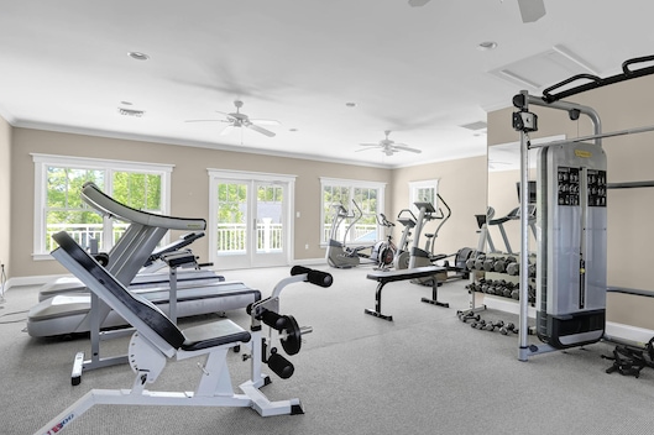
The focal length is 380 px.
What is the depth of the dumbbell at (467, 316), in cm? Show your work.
Opposite edges: (456, 316), (481, 316)
True span ~ 26.6 cm
Span in pixels = 481 - 456 = 25 px
Depth = focal length * true span / span in pixels = 380 * 26.6 / 25 = 404.3 cm
